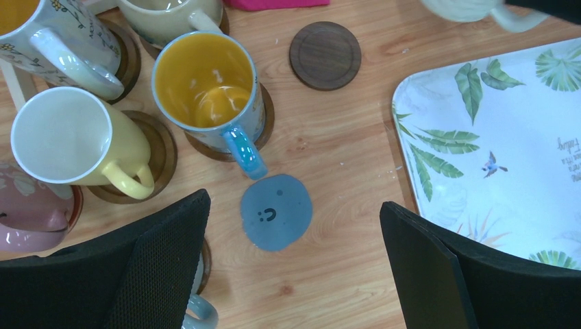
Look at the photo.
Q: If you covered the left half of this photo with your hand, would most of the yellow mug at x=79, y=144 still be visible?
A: no
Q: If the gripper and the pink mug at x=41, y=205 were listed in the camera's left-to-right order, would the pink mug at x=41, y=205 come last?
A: no
